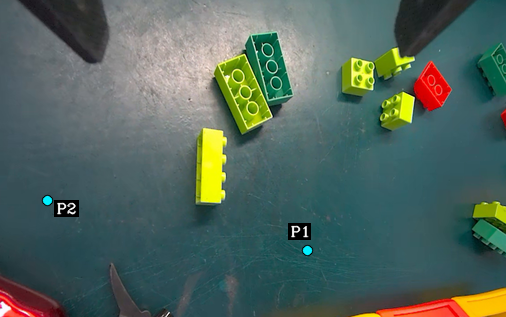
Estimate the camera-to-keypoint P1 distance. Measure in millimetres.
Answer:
332 millimetres
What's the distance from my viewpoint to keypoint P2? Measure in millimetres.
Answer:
262 millimetres
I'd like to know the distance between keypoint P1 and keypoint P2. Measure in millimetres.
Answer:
257 millimetres
